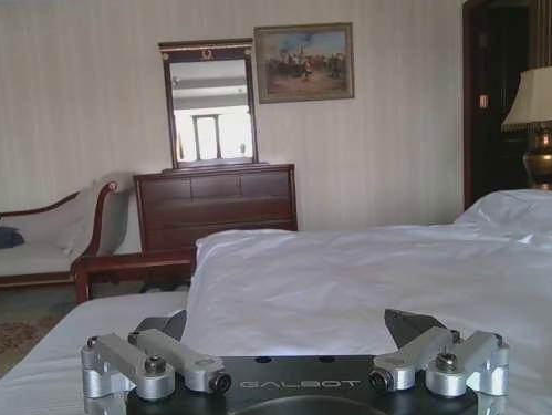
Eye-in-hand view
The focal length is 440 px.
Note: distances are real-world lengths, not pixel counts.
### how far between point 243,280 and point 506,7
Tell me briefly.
The Euclidean distance from point 243,280 to point 506,7 measures 352.7 centimeters.

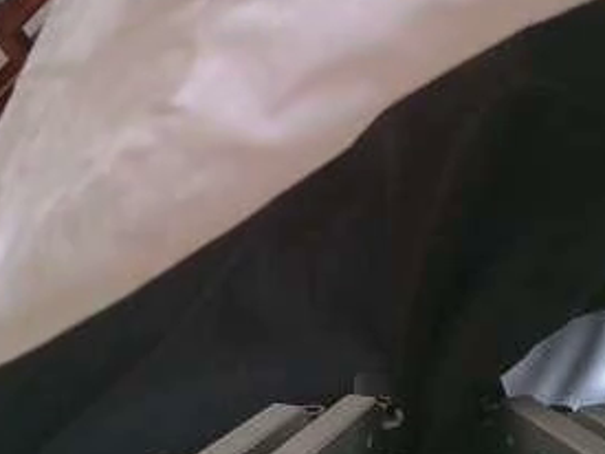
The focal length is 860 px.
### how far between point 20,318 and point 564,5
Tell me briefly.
The Euclidean distance from point 20,318 to point 564,5 measures 35.9 centimeters.

